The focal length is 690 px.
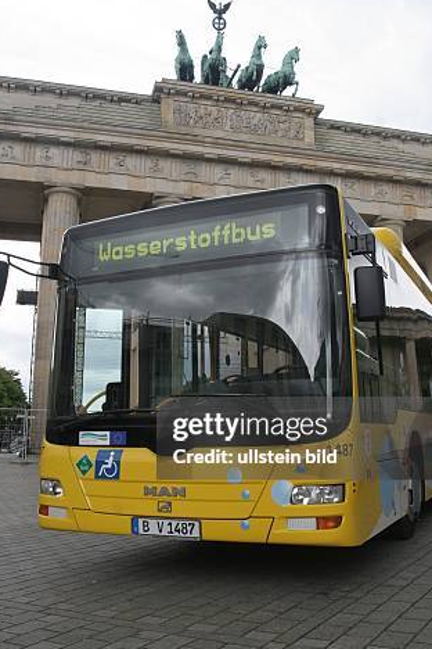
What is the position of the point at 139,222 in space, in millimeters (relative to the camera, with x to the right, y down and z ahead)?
(-666, -883, 5916)

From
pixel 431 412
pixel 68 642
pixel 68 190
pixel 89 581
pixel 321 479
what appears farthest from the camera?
pixel 68 190

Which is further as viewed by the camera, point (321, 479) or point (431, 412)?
point (431, 412)

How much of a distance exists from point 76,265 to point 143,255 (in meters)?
0.67

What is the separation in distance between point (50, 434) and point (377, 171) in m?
31.0

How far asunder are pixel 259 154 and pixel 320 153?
122 inches

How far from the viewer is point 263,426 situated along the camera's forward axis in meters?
4.88

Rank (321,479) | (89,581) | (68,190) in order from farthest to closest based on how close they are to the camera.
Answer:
1. (68,190)
2. (89,581)
3. (321,479)

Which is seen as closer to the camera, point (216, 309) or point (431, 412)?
point (216, 309)

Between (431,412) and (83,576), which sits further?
(431,412)

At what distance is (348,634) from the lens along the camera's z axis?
413 centimetres

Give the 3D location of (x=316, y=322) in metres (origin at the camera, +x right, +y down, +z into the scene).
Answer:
(0.73, -0.02, 4.99)

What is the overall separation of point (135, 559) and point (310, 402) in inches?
112

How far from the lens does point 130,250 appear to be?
5755 millimetres

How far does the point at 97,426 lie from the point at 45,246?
25371mm

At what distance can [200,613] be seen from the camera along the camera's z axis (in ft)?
15.1

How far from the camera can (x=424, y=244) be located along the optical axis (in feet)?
128

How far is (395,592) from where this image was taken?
5.18 meters

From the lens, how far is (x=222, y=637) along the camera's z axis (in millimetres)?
4085

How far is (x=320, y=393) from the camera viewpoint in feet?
15.9

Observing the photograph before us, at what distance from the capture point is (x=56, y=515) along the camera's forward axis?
556 cm

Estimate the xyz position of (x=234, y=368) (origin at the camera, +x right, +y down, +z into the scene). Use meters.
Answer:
(0.14, 0.32, 5.06)

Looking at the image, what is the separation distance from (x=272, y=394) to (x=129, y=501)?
1376 millimetres
